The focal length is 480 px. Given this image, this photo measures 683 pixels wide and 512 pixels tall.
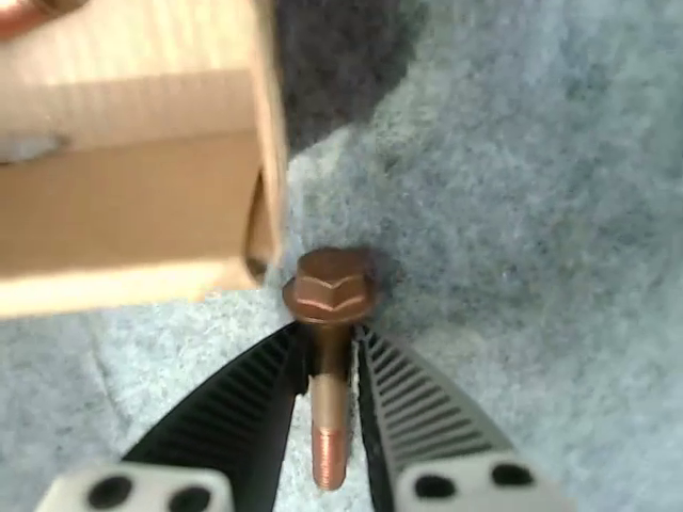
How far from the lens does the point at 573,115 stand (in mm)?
119

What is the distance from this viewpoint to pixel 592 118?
12.0cm

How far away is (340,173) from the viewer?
122 mm

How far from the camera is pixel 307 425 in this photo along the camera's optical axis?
153 mm

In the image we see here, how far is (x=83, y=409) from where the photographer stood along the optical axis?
0.473 ft

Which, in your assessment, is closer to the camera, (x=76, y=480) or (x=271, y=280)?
(x=76, y=480)

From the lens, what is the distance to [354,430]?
15.4 cm

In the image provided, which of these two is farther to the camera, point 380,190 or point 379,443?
point 380,190

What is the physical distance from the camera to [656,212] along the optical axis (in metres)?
0.131

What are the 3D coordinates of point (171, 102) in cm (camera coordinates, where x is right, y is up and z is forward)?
(-4.1, 3.7, 11.7)

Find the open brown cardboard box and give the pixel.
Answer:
[140,192]

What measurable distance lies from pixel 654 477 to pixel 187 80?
7.93 inches

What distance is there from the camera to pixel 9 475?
151mm

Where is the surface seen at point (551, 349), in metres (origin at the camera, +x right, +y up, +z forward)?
(0.064, -0.028, 0.147)

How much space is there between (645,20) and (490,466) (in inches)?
4.18

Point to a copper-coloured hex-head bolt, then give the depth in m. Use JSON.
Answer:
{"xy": [329, 286], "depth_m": 0.113}

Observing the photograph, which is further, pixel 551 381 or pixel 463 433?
pixel 551 381

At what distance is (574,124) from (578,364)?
0.074 meters
